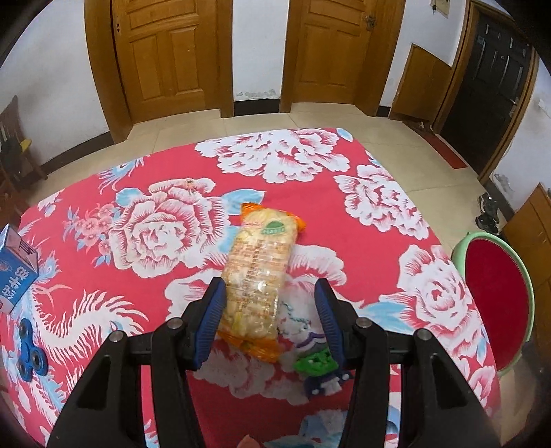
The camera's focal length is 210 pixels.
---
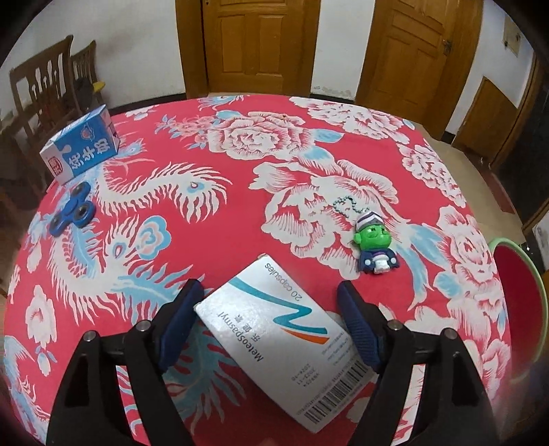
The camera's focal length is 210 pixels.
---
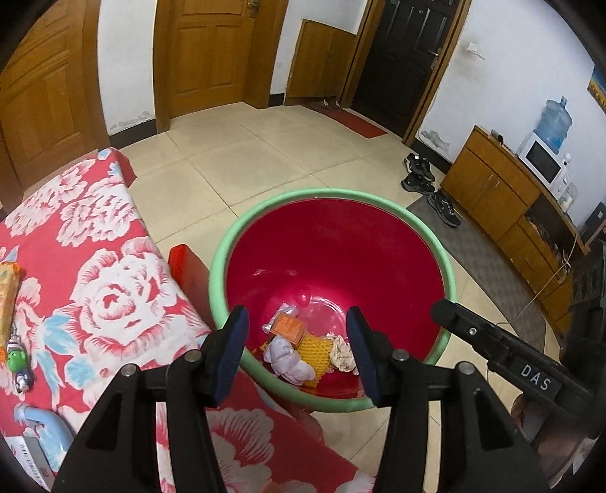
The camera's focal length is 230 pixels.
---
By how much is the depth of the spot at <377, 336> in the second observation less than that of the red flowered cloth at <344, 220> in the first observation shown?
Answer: 11.4 cm.
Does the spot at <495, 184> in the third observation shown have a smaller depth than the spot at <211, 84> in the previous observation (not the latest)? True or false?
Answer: True.
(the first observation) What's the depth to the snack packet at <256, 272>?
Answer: Approximately 12.6 cm.
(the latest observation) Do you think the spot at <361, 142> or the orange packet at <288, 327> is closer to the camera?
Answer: The orange packet at <288, 327>.
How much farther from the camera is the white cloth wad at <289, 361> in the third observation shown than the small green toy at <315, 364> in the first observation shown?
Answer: 20.8 cm.
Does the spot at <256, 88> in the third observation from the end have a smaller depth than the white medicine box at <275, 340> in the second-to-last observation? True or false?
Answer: False.
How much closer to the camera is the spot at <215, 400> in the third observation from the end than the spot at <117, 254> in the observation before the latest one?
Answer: 3.4 cm.
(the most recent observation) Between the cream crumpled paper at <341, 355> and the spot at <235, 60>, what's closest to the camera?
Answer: The cream crumpled paper at <341, 355>.
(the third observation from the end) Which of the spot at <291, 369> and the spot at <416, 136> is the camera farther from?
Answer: The spot at <416, 136>.
